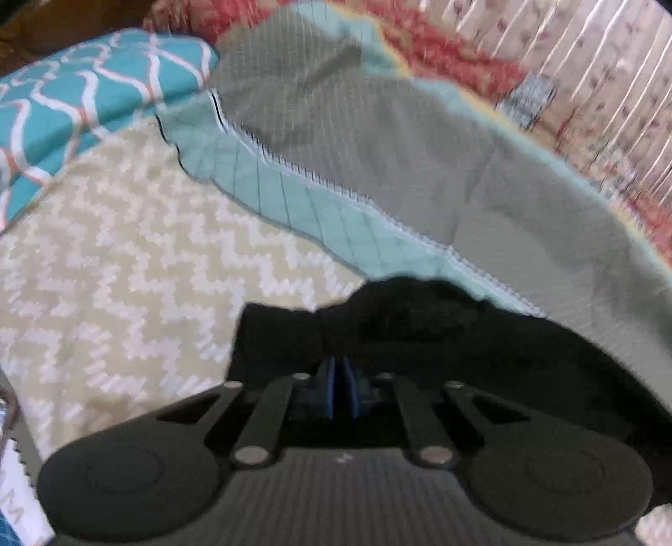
Order the point at (147, 430) and the point at (303, 129) by distance to the camera: which is closest?
=> The point at (147, 430).
Distance between the point at (487, 100) and the point at (410, 136) please
Answer in meters.
=> 0.315 meters.
Looking at this photo, what's the depth of the point at (410, 136)? Answer in meters.
=> 0.380 meters.
